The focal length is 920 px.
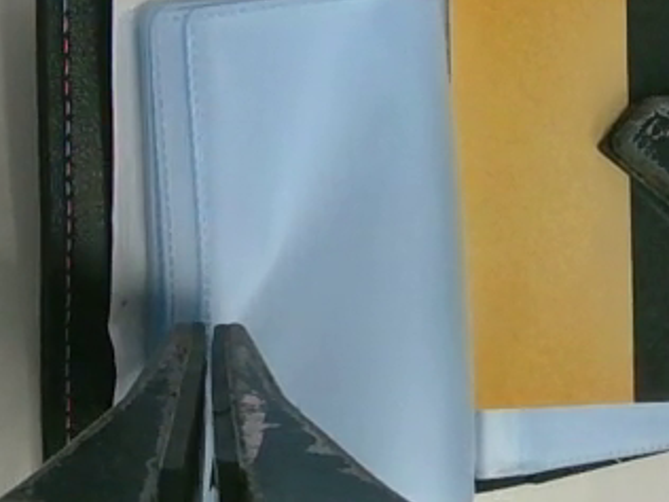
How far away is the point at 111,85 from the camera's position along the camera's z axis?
0.453 ft

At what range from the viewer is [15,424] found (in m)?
0.139

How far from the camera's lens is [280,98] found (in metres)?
0.148

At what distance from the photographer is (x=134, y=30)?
5.46 inches

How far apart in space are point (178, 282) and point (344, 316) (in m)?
0.030

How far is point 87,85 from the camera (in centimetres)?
13.6

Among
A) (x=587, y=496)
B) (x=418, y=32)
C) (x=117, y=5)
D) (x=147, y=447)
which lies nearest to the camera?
(x=147, y=447)

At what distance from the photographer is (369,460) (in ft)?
0.522

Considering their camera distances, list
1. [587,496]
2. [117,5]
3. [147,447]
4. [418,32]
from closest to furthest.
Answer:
[147,447] < [117,5] < [418,32] < [587,496]

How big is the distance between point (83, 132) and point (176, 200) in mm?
18

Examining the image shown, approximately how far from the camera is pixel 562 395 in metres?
0.177

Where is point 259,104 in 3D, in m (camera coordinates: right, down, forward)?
(-0.012, -0.023, 0.146)

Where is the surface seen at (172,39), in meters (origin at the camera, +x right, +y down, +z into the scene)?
(-0.025, -0.033, 0.140)

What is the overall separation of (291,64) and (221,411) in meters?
0.065

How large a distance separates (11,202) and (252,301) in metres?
0.041

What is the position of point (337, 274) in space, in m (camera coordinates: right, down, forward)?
(0.000, 0.004, 0.156)

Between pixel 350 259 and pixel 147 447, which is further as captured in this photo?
pixel 350 259

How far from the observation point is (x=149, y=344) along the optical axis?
14.4cm

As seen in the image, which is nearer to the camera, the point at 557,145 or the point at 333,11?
the point at 333,11

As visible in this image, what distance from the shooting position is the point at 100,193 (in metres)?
0.138

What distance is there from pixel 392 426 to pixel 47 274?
6.5 cm

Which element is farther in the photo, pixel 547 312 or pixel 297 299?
pixel 547 312

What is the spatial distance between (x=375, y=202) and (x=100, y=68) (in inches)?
2.03
